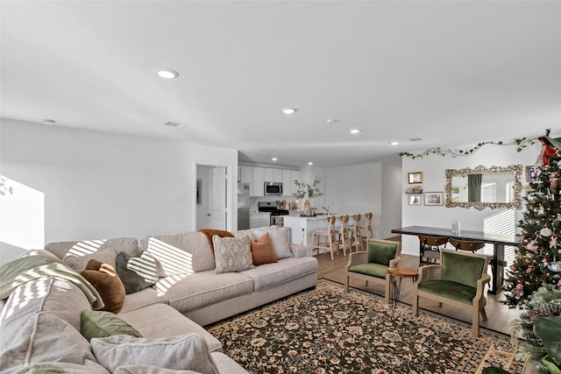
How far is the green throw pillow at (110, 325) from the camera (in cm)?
137.0
